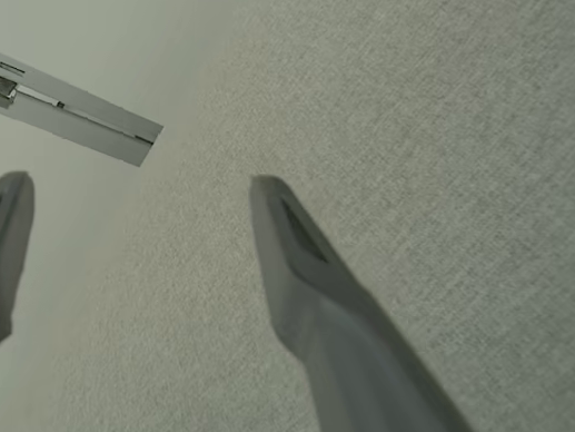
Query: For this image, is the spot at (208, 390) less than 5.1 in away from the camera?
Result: no
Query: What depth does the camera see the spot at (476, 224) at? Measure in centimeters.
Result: 20 cm
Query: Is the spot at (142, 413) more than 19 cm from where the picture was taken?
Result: yes
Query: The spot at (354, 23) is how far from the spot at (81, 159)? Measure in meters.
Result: 0.59 m
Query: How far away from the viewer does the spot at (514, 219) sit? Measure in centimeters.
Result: 19 cm
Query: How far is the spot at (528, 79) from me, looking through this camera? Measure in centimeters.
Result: 20 cm
